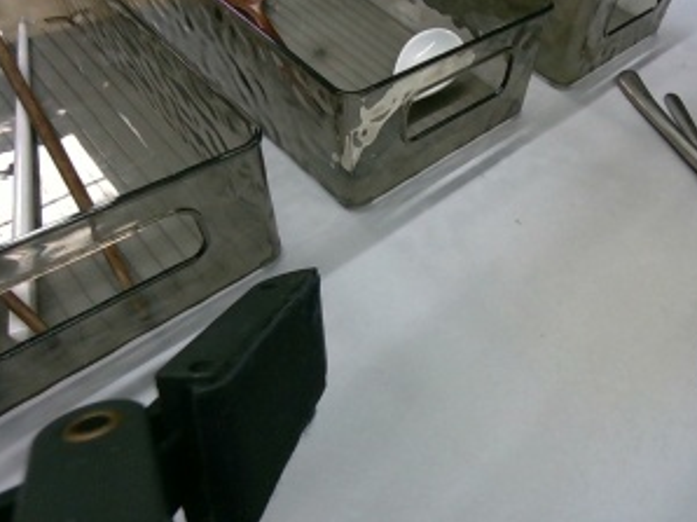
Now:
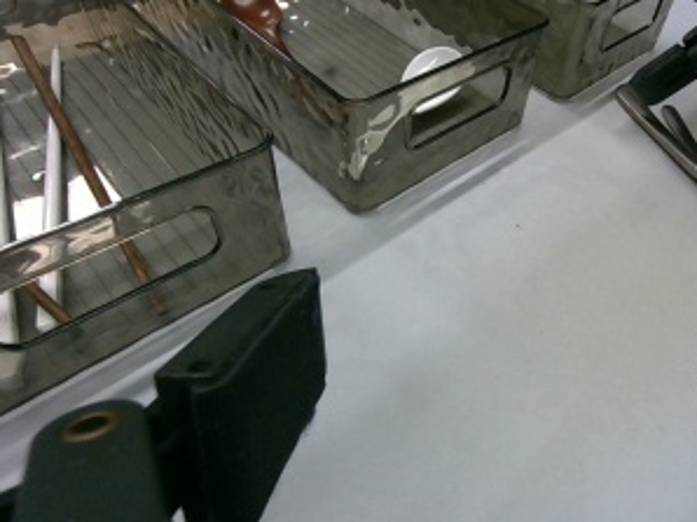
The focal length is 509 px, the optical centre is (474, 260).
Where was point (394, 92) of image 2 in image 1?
[390, 83]
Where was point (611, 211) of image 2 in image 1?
[613, 206]
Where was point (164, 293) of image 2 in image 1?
[148, 298]
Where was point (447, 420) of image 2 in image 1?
[447, 429]
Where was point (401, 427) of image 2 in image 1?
[399, 437]
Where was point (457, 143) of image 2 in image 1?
[455, 134]
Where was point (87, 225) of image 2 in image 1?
[63, 232]
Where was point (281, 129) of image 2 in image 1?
[269, 116]
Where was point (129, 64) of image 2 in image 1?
[103, 42]
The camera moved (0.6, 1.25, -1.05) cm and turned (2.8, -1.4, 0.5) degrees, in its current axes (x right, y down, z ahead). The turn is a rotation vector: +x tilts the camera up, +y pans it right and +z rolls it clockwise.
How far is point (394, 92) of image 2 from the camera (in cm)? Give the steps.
In image 1: (390, 83)
Lens distortion: small
With the camera's turn undone = (390, 83) rotated by (-2.8, 1.4, -0.5) degrees = (403, 112)
Parallax in y = 112 - 92 = 20 px
Pixels from centre = 112 - 260 = -148 px
Depth = (focal length * move down - pixels from centre * move ahead) / parallax = (509 * 1.25 - (-148) * (-1.05)) / 20 = (636.25 - 155.4) / 20 = 480.85 / 20 = 24.0 cm
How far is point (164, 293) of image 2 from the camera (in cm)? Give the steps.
In image 1: (148, 298)
Lens distortion: small
With the camera's turn undone = (148, 298) rotated by (-2.8, 1.4, -0.5) degrees = (164, 325)
Parallax in y = 325 - 293 = 32 px
Pixels from centre = 325 - 260 = 65 px
Depth = (focal length * move down - pixels from centre * move ahead) / parallax = (509 * 1.25 - 65 * (-1.05)) / 32 = (636.25 - (-68.25)) / 32 = 704.5 / 32 = 22.0 cm
